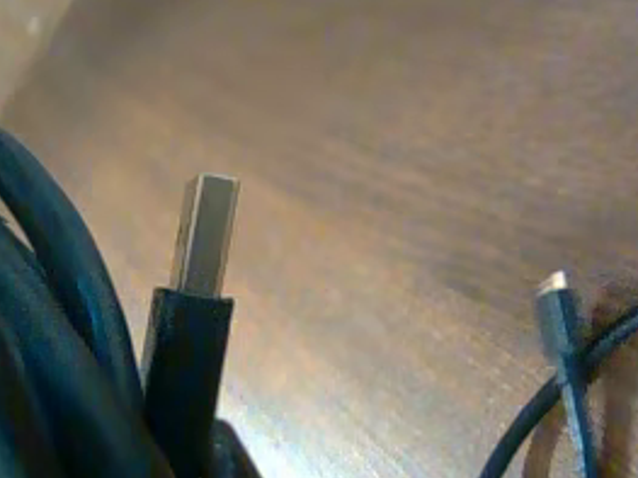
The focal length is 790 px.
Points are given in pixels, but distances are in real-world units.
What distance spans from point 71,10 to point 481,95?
0.586 metres

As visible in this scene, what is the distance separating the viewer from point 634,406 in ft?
0.833

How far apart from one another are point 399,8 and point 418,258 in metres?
0.153

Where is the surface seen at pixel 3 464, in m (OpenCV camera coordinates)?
(-0.025, 0.018, 0.061)

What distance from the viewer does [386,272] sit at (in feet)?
1.112

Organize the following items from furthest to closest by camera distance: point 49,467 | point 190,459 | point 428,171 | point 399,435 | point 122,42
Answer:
point 122,42 → point 428,171 → point 399,435 → point 190,459 → point 49,467

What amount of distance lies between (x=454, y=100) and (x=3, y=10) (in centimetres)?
58.6

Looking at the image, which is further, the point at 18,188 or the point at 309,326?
the point at 309,326

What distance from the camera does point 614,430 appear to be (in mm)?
254

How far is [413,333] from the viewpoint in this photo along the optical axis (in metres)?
0.316

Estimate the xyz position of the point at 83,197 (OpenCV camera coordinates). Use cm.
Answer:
(-17.7, -3.0, 57.2)

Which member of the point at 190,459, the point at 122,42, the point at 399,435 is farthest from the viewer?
the point at 122,42

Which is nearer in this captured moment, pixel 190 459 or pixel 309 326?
pixel 190 459

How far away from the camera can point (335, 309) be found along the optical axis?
348 mm

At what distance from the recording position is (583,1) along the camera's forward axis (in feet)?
1.103

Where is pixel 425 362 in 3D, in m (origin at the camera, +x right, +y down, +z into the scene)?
(0.037, 0.045, 0.307)

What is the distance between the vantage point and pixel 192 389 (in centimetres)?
8.6

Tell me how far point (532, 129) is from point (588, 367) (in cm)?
10.0

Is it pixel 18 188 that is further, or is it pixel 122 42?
pixel 122 42

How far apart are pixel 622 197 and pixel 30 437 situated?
0.841 ft

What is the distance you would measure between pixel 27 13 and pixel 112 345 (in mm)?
794

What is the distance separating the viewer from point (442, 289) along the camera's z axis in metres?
0.317

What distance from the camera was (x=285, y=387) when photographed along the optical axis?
0.348 meters
